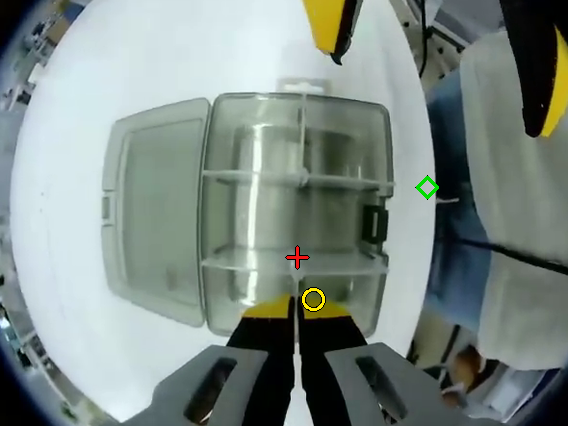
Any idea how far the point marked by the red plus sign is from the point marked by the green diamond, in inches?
5.6 inches
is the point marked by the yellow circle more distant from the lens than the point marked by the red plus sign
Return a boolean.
false
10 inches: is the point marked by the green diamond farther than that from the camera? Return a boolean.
false
